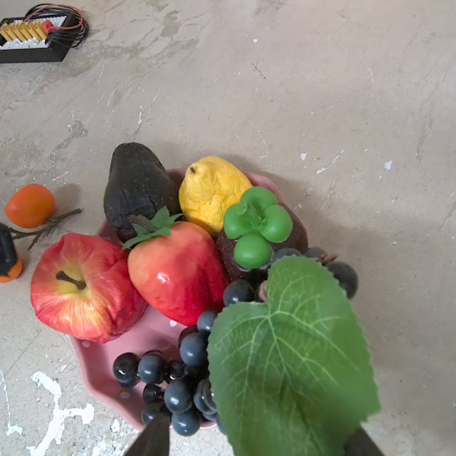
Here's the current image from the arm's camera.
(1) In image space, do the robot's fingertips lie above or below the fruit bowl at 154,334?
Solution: Below
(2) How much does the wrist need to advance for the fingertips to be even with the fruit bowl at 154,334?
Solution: About 12.3 centimeters
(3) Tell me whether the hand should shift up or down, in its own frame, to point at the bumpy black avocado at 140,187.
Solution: Up
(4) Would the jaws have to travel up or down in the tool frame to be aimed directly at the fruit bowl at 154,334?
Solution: Down
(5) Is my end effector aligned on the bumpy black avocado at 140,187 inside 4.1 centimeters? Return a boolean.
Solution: False
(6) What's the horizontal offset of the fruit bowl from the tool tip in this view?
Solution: Left: 7.1 centimeters
